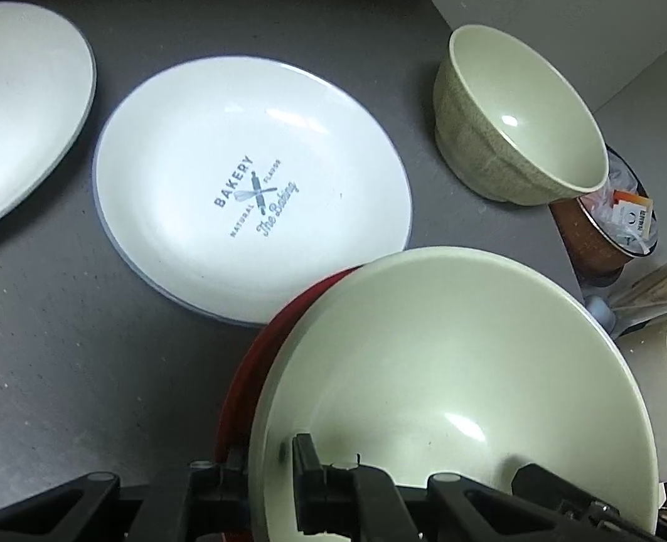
the point at x=29, y=406 depth estimate (centimeters): 17.6
the point at x=243, y=12 depth estimate (centimeters): 33.1
the point at x=459, y=288 depth estimate (centimeters): 17.2
the point at x=571, y=378 depth estimate (centimeters): 17.0
the point at x=340, y=188 depth estimate (centimeters): 27.8
the point at x=101, y=418 depth estimate (centimeters): 18.8
